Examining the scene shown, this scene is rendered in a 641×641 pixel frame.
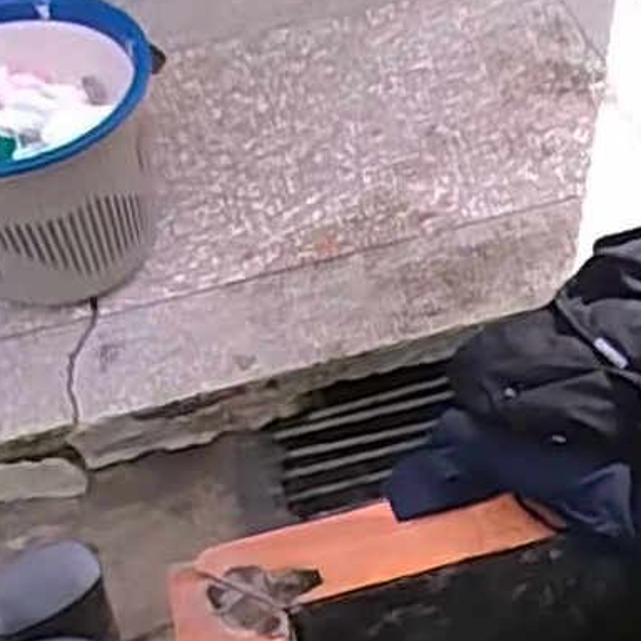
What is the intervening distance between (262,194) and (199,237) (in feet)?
0.409

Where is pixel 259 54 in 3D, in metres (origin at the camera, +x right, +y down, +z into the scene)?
(-0.100, -0.450, 2.012)

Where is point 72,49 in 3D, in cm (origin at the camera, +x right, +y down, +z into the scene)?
(-33.3, -36.7, 163.0)

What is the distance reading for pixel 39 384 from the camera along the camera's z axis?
1617 mm

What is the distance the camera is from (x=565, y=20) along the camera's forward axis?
2012 millimetres

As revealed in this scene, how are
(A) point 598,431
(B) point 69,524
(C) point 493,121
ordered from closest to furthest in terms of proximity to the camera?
(A) point 598,431 → (B) point 69,524 → (C) point 493,121

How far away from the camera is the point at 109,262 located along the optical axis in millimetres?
1621

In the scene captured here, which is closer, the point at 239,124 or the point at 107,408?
the point at 107,408

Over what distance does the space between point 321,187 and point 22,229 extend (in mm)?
471

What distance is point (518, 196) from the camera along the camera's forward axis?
5.842ft

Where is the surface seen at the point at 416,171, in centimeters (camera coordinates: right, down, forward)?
(15.1, -23.1, 181.3)

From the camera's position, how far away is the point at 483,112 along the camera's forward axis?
1898 mm

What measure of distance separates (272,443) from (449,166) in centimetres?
52.2

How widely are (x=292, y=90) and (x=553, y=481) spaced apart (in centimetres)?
139.2

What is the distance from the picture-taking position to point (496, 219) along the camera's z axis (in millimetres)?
1747

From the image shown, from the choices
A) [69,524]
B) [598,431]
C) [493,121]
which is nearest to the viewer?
[598,431]

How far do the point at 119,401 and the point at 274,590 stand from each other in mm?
934

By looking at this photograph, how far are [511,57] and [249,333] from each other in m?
0.706

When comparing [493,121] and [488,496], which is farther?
[493,121]

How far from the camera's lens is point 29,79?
5.368 ft

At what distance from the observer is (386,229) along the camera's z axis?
69.06 inches

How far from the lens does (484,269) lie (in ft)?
5.561

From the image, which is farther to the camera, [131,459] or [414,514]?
[131,459]
